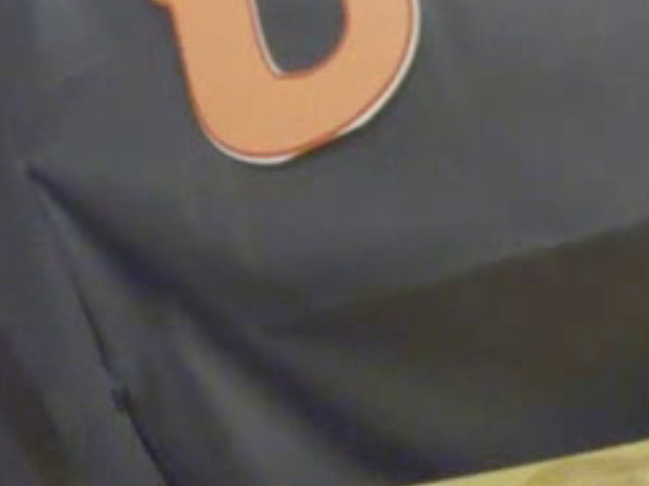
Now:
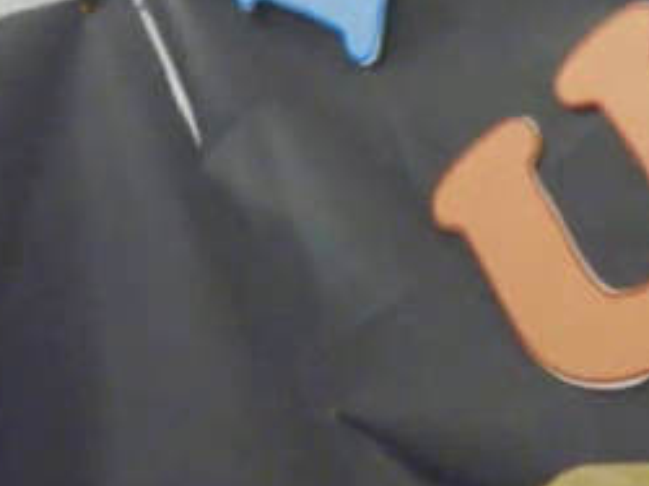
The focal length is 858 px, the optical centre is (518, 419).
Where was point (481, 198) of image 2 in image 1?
out of view
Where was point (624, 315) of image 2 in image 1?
[284, 96]
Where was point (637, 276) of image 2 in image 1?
[303, 62]
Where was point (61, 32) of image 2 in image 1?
out of view
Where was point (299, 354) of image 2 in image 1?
[6, 115]
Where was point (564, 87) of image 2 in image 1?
out of view
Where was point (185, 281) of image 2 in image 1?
out of view
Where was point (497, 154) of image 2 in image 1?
out of view
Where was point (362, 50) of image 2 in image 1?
out of view
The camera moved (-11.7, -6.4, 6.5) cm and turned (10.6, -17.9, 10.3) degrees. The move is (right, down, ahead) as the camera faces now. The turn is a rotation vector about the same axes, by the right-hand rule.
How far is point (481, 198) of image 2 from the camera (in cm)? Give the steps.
In image 1: out of view, so can't triangulate
Depth ≈ 80.9 cm
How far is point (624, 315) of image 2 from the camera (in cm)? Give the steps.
In image 1: (284, 96)
Lens distortion: too large to triangulate
Depth ≈ 76.4 cm
